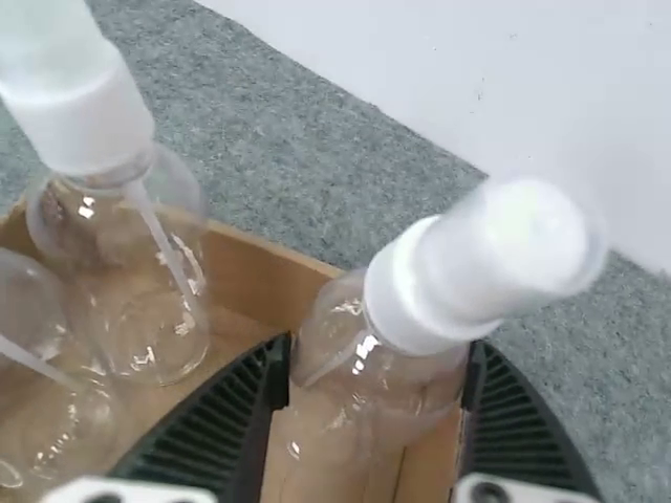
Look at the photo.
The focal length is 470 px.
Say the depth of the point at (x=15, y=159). about 25.9 centimeters
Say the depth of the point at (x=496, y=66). about 24.1 centimeters
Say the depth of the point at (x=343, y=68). about 30.8 centimeters
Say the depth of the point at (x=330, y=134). about 31.0 centimeters
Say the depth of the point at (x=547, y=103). about 23.8 centimeters
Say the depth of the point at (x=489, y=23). about 23.0 centimeters
